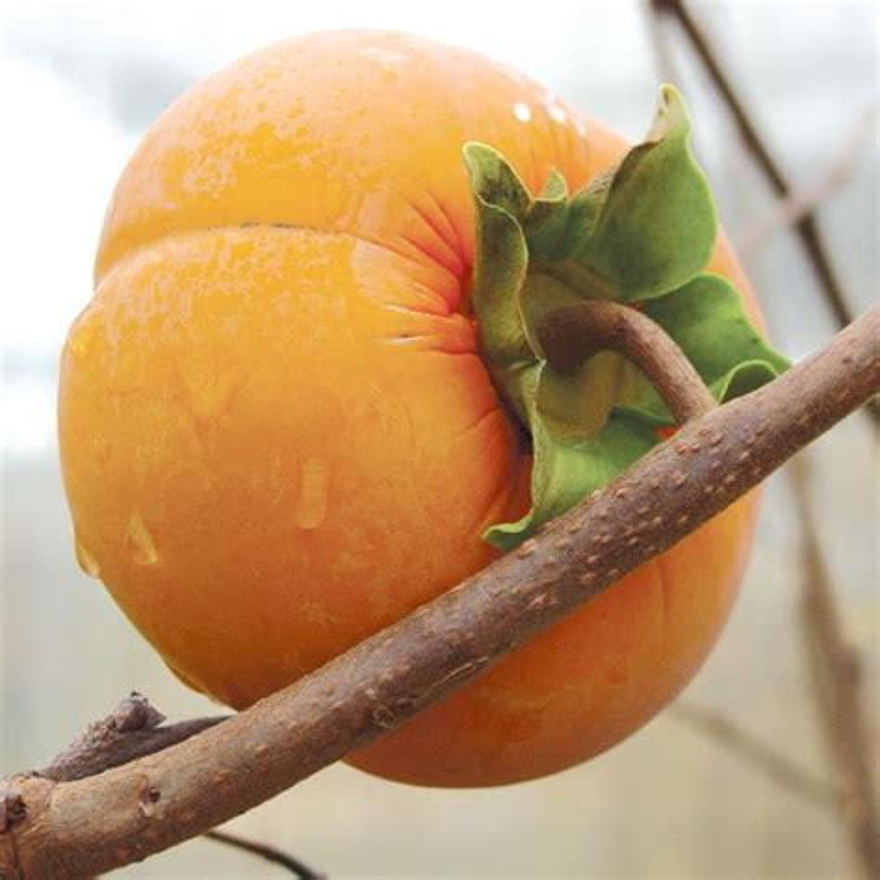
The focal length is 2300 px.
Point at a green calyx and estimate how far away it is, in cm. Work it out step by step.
Location: (617, 264)
Edges: (520, 543), (665, 86)
Size in pixels = √((665 - 520)² + (543 - 86)²) = 479 px
Actual size ≈ 4.8 cm
Depth = focal length × actual size / size in pixels = 2300 × 4.8 / 479 = 23.0 cm
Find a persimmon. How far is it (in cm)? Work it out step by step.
Location: (349, 400)
Edges: (221, 71), (489, 784)
Size in pixels = √((489 - 221)² + (784 - 71)²) = 762 px
Actual size ≈ 7.3 cm
Depth = focal length × actual size / size in pixels = 2300 × 7.3 / 762 = 22.0 cm
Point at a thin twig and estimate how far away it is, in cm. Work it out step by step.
Location: (121, 739)
Edges: (36, 771), (223, 715)
Size in pixels = √((223 - 36)² + (771 - 715)²) = 195 px
Actual size ≈ 1.9 cm
Depth = focal length × actual size / size in pixels = 2300 × 1.9 / 195 = 22.4 cm
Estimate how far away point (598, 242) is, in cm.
23.3
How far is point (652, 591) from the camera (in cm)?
22.9
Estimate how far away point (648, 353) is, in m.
0.220
